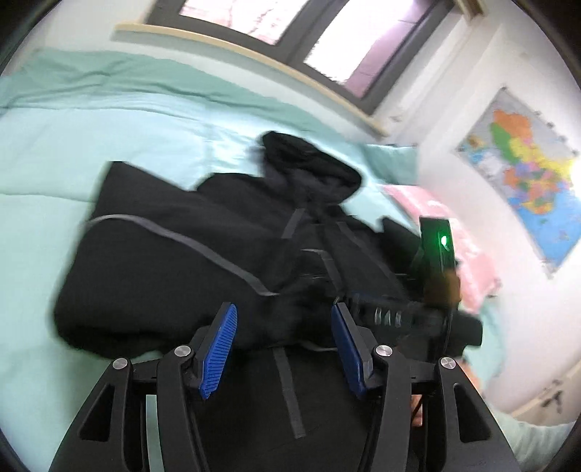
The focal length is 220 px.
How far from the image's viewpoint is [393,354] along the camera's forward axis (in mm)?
70

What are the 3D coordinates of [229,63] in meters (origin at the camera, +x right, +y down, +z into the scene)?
(-0.192, -0.617, 0.548)

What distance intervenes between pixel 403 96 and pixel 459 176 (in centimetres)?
52.4

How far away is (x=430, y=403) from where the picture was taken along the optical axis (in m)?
0.052

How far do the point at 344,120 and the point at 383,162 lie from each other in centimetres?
26.6

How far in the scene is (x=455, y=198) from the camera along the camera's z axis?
3.070 feet

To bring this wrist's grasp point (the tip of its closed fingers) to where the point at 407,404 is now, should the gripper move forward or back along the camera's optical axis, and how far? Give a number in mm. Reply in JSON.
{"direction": "back", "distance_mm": 85}

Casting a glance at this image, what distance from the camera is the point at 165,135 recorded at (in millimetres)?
339

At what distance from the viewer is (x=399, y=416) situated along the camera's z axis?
0.042 meters

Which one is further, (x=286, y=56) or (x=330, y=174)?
(x=286, y=56)

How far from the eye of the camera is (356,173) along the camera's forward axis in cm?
50.1

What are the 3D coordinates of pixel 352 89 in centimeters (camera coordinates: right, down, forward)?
(34.2, -81.0, 91.3)

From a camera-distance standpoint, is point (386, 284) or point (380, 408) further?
point (386, 284)

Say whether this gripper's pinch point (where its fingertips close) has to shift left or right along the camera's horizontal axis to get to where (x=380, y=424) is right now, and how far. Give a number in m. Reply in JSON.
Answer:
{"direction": "right", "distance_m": 0.025}

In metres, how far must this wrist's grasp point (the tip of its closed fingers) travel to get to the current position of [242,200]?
0.194

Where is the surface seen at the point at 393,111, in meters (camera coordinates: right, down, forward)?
(0.572, -0.722, 0.936)

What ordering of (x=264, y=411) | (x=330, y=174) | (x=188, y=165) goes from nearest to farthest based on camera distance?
(x=264, y=411) → (x=188, y=165) → (x=330, y=174)

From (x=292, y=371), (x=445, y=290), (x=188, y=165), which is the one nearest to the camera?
(x=445, y=290)

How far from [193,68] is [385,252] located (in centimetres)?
78.4

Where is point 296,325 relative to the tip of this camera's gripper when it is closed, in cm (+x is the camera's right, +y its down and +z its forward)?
(0.8, 3.1, 4.9)

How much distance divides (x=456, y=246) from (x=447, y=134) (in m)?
0.725

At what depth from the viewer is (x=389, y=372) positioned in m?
0.061

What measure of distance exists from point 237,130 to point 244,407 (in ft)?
1.877

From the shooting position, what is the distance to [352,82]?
34.57 inches

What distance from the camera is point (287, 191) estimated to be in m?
0.375

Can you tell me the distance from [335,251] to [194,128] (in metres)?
0.387
